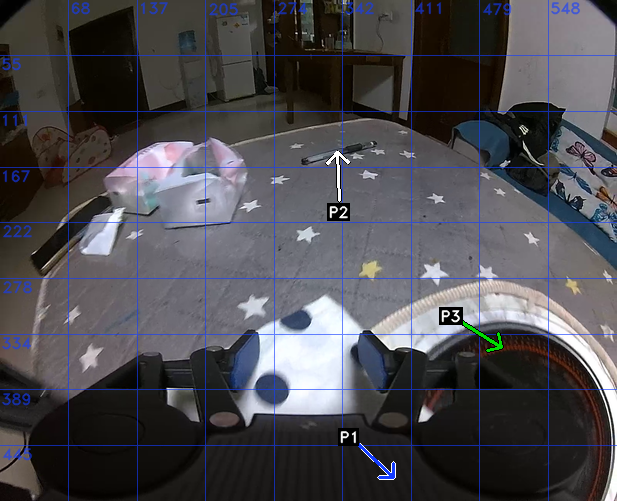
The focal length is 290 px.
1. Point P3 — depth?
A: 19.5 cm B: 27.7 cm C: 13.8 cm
A
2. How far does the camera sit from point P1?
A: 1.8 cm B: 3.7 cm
B
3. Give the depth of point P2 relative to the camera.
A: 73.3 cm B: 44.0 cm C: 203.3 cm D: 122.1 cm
B
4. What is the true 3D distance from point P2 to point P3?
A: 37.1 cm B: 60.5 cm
A
